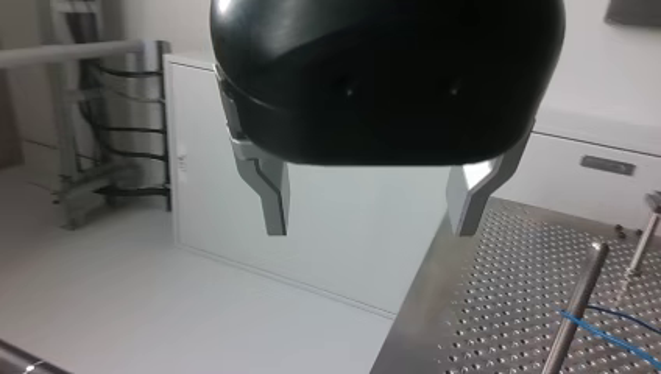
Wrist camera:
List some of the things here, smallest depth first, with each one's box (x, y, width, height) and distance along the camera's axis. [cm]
1. metal post: [543, 243, 67, 131], 31.6 cm
2. white cabinet: [496, 134, 165, 95], 118.6 cm
3. white cabinet: [168, 56, 279, 259], 149.2 cm
4. metal frame: [0, 41, 170, 188], 177.1 cm
5. metal post: [157, 42, 14, 170], 178.6 cm

